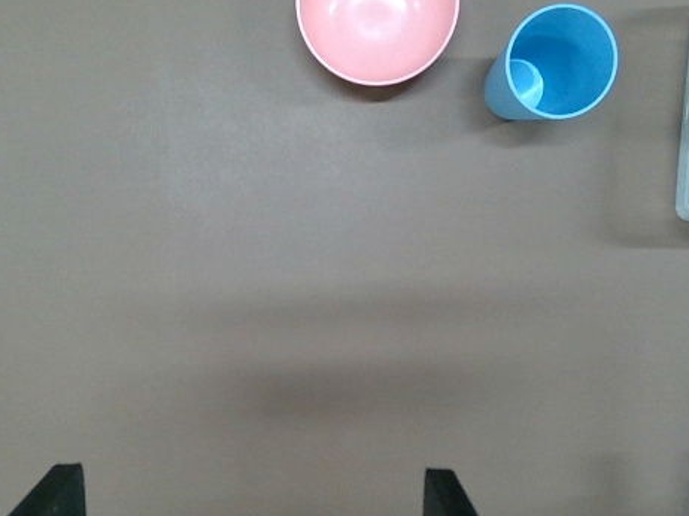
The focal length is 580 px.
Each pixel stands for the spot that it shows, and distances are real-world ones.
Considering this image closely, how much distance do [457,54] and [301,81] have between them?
0.146 metres

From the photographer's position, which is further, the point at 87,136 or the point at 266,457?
the point at 266,457

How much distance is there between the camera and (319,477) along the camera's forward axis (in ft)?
1.900

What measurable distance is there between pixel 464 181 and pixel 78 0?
40.2cm

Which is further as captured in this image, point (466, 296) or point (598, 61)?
point (466, 296)

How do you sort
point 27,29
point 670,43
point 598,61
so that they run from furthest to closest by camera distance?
1. point 670,43
2. point 27,29
3. point 598,61

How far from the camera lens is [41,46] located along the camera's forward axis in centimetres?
52.6

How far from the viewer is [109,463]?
0.566 metres

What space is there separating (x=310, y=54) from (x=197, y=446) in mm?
400

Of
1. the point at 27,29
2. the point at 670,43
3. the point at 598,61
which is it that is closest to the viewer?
the point at 598,61

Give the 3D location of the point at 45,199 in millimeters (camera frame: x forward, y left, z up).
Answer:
(539, 291, 57)

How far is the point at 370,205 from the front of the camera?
0.558 meters

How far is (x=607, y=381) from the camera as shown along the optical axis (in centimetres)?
58.6

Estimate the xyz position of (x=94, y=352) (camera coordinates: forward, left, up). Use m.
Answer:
(0.555, 0.249, -0.095)

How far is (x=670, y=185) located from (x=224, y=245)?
0.429m

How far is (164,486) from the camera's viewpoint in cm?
57.1

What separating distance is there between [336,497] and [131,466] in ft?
0.692

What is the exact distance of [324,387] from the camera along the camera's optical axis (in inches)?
22.47

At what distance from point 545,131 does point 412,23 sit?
161 millimetres

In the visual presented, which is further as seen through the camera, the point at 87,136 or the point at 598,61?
the point at 87,136

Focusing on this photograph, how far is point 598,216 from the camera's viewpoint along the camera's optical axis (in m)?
0.572

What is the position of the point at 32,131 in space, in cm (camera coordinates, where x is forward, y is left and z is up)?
(53.3, 30.0, 12.2)

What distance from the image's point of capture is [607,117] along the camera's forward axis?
1.850ft
